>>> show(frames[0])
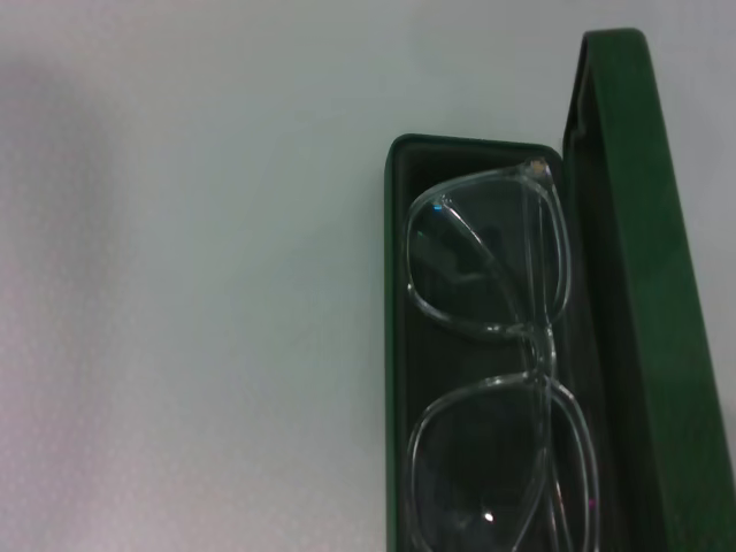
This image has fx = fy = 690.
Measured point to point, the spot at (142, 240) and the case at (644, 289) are 16cm apart.
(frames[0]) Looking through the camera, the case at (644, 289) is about 17cm away.
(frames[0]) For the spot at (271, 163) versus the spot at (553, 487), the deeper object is the spot at (271, 163).
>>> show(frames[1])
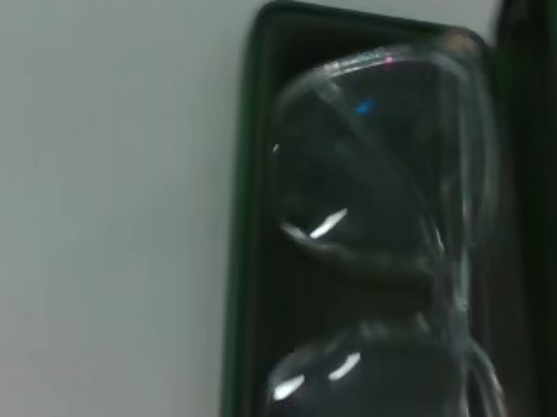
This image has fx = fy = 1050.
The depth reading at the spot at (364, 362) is 23cm.
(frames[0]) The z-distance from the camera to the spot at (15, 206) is 24cm.
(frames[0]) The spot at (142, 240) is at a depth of 24cm.
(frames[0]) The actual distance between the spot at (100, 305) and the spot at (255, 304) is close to 5cm.
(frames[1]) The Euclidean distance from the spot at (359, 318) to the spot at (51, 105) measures 9cm.
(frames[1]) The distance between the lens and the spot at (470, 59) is 26cm.
